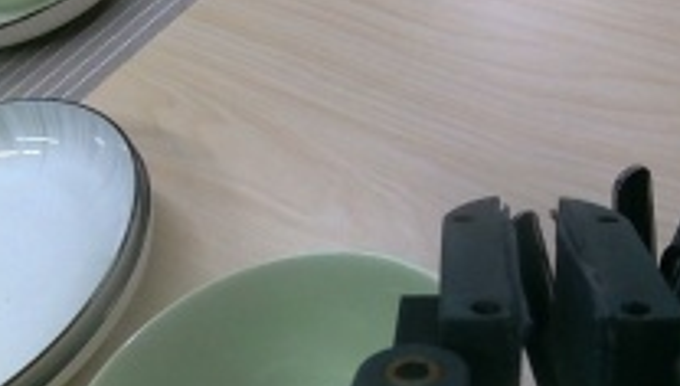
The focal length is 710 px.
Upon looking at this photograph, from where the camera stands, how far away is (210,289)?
0.232 meters

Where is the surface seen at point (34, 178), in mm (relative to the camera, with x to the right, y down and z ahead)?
(-148, -7, 384)

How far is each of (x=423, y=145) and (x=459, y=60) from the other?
0.203ft

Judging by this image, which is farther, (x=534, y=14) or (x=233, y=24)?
(x=233, y=24)

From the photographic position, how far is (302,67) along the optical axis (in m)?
0.410

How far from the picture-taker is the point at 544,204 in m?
0.306

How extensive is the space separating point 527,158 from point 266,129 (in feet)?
0.460

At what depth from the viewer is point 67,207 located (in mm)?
368

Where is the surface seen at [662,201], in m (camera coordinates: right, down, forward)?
(0.139, 0.003, 0.289)

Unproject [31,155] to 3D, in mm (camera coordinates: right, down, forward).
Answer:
(-151, -18, 387)

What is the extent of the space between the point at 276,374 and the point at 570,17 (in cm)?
25.0

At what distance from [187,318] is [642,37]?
265mm

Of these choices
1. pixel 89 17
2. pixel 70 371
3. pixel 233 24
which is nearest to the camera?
pixel 70 371

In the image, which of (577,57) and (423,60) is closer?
(577,57)

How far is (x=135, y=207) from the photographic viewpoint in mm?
317

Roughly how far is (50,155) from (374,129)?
0.161 metres

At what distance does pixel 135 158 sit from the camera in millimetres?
336

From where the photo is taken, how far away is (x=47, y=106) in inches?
14.96

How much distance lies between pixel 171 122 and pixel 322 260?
20.9cm

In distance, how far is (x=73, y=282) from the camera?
1.095 ft

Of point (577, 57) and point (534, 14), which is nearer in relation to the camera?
point (577, 57)

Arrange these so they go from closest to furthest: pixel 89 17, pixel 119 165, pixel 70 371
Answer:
1. pixel 70 371
2. pixel 119 165
3. pixel 89 17

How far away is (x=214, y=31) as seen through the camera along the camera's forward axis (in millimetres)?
453
